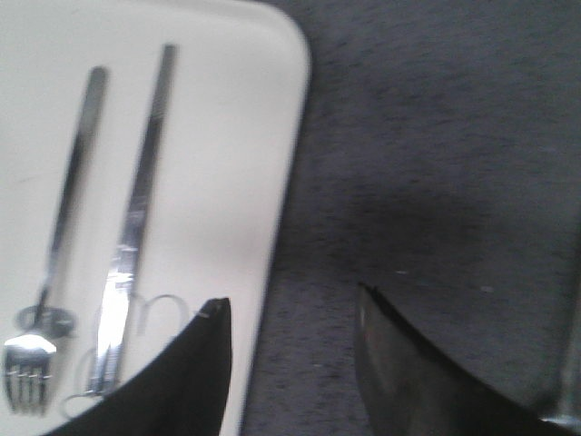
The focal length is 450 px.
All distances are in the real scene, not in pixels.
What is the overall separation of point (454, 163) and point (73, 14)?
226 mm

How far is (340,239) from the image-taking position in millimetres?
255

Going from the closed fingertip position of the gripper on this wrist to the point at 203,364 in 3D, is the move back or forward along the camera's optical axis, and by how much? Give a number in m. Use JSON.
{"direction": "back", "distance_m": 0.032}

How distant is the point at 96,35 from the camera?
0.798ft

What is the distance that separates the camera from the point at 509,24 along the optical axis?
0.861 ft

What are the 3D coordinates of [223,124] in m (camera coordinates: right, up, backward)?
(-0.036, 0.046, -0.249)

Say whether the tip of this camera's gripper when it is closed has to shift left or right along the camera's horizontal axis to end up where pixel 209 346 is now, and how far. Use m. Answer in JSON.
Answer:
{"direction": "left", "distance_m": 0.018}

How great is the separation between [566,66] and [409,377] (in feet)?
0.86

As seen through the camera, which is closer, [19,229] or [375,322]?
[375,322]

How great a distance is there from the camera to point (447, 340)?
25.9cm

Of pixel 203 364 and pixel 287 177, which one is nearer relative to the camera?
pixel 203 364

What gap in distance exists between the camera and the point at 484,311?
0.26 meters

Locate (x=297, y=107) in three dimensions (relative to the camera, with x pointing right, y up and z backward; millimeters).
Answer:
(5, 56, -251)

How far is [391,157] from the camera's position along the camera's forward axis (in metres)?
0.26

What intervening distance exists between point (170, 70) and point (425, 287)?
189mm

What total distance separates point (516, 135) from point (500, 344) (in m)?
0.12

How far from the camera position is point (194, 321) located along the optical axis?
0.324 ft

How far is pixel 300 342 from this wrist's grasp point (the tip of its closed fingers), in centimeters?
14.4

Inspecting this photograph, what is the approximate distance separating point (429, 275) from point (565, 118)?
12.3 cm

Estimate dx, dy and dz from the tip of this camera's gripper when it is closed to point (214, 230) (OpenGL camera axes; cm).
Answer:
(-4.4, 1.9, -13.2)

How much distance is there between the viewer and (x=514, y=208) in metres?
0.26

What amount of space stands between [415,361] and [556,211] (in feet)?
0.76

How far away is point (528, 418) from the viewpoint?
0.208ft

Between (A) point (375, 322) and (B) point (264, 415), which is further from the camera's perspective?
(B) point (264, 415)

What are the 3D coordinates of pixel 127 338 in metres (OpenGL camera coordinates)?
(-0.087, -0.071, -0.245)
